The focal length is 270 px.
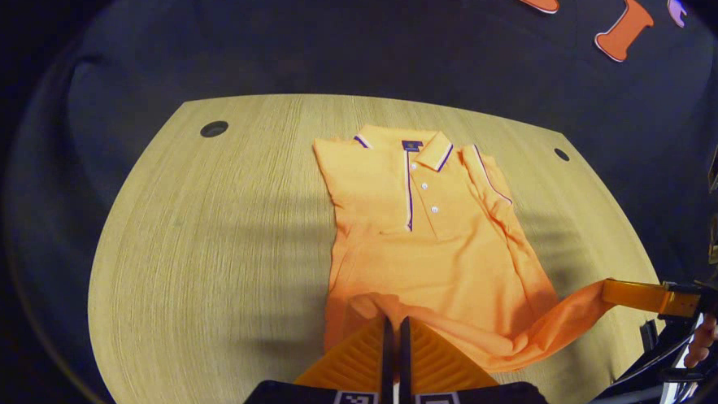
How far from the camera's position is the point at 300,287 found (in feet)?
0.90

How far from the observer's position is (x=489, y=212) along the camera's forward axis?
368mm

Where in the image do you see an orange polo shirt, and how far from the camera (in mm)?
(428, 242), 324 mm

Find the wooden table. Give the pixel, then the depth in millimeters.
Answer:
(217,242), 298 millimeters

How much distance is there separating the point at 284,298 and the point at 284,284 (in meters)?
0.02

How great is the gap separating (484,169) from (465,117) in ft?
0.78

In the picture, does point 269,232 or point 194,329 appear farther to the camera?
point 269,232

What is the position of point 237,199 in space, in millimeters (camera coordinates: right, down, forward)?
(-175, -6, 347)

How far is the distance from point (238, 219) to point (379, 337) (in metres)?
0.27

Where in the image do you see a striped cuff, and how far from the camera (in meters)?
[493, 178], 0.418 meters

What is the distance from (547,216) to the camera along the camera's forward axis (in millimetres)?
384

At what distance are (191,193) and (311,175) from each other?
0.20 m

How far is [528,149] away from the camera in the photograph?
1.742 feet

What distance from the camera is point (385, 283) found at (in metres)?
0.28

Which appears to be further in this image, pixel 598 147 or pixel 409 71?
pixel 598 147

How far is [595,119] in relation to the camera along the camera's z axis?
0.51 meters

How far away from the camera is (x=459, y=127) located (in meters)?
0.54

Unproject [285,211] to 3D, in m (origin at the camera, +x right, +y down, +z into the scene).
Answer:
(-0.099, 0.014, 0.341)

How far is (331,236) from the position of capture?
12.67 inches

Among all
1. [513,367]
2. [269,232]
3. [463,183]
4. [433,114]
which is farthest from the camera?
[433,114]
